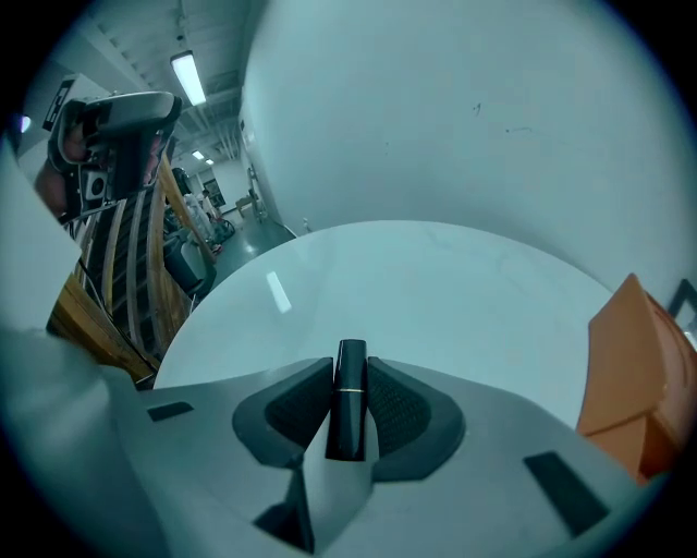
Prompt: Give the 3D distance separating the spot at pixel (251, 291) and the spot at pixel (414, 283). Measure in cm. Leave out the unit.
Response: 21.9

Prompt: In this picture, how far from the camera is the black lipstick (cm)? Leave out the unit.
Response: 9.5

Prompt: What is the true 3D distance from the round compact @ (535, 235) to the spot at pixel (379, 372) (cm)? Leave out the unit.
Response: not visible

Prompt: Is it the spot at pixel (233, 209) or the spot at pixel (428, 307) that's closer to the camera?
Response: spot at pixel (428, 307)

